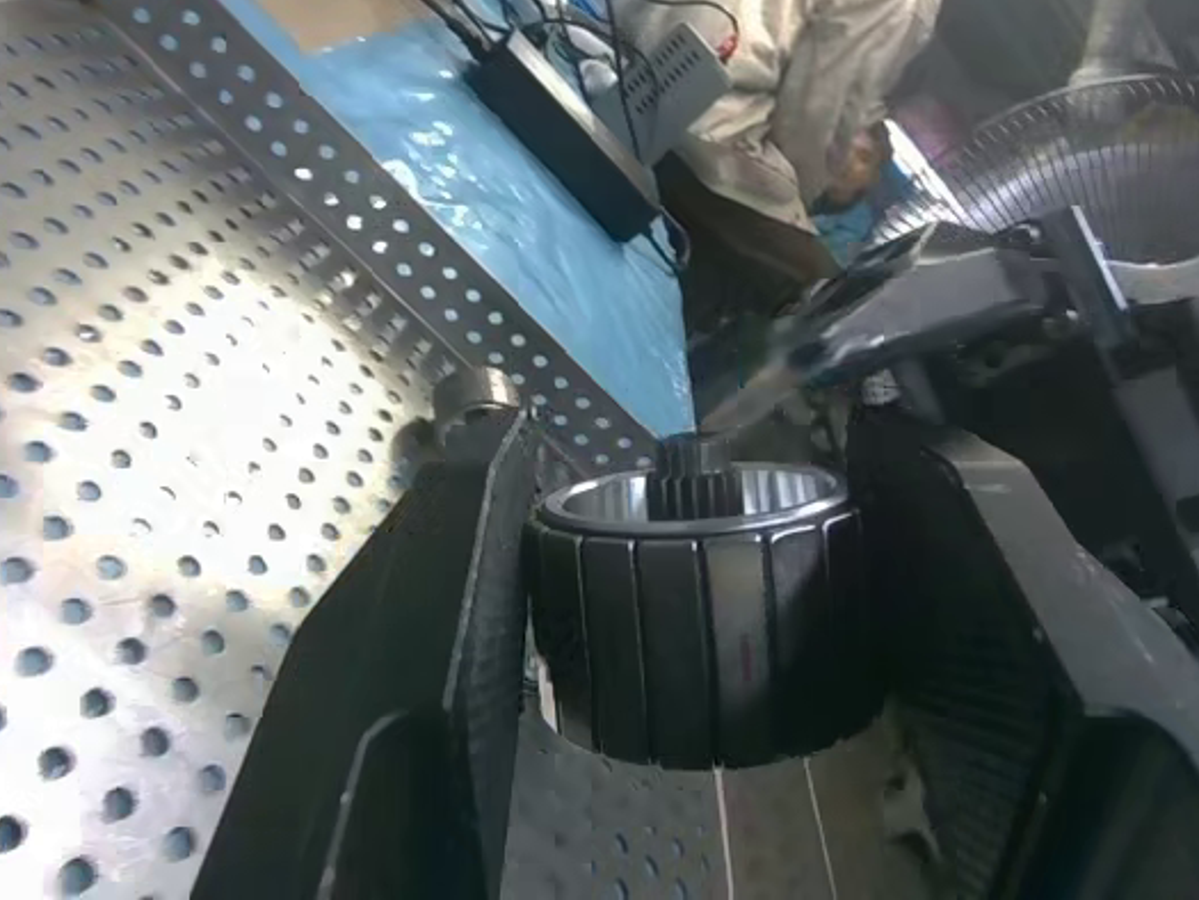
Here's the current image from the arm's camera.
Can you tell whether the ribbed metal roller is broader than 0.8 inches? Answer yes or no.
Yes
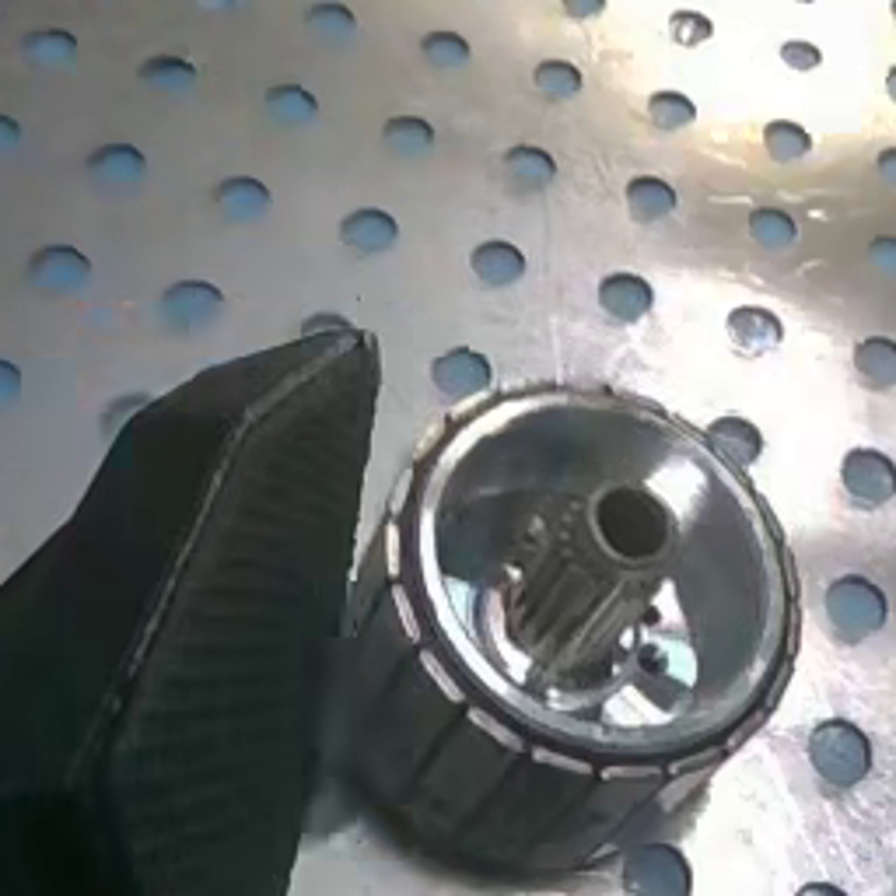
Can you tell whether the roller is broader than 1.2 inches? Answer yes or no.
Yes
